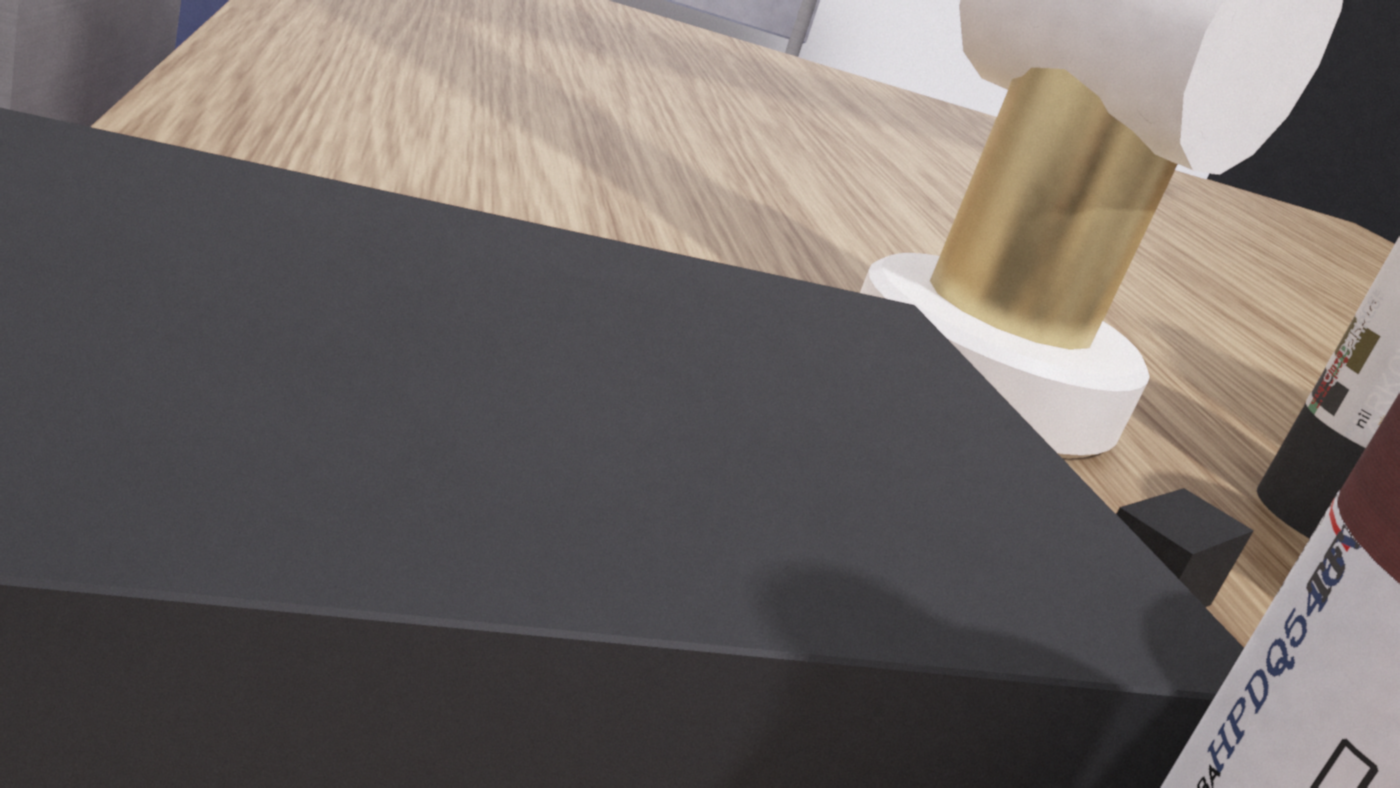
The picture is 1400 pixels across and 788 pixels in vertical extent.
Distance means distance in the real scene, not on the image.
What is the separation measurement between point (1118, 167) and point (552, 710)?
31.9 cm

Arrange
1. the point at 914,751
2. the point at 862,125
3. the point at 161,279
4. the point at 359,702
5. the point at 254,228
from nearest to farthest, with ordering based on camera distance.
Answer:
the point at 359,702 → the point at 914,751 → the point at 161,279 → the point at 254,228 → the point at 862,125

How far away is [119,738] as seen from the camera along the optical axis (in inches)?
6.34

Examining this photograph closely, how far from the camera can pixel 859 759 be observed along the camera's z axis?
19.7cm

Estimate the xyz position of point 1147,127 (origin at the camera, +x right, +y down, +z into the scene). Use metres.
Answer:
(0.148, -0.088, 0.403)

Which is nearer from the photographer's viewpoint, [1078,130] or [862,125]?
[1078,130]

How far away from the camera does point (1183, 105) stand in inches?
15.14

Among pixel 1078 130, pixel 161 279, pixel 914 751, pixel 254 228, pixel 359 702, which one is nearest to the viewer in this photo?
pixel 359 702

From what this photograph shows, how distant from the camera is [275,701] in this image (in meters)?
0.164

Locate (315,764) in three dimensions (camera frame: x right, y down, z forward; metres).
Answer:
(-0.054, 0.052, 0.171)

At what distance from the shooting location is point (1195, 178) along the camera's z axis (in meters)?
1.338

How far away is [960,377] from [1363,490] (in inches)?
7.13

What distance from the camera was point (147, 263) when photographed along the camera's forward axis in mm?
234

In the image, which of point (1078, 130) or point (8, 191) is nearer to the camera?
point (8, 191)

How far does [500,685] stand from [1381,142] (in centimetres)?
454.8

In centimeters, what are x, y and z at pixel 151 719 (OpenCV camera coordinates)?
(-7.2, 4.3, 16.1)

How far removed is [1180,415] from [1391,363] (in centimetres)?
11.8

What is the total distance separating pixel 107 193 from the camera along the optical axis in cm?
25.8

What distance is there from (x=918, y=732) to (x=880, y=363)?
131 millimetres

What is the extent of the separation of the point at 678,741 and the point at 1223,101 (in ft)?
1.031

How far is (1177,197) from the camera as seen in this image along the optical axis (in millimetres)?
1161

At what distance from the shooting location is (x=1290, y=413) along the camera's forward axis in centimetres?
59.9

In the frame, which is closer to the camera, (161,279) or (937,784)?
(937,784)
